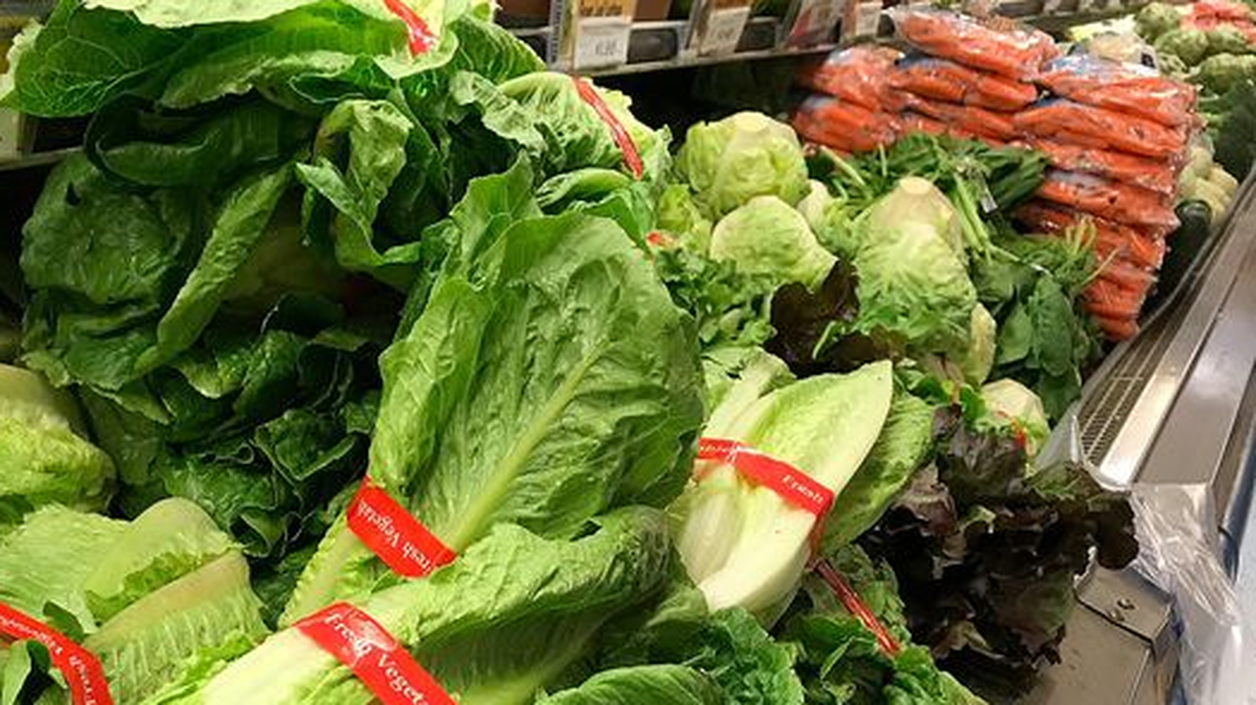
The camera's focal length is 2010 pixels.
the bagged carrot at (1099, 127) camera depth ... 2.49 meters
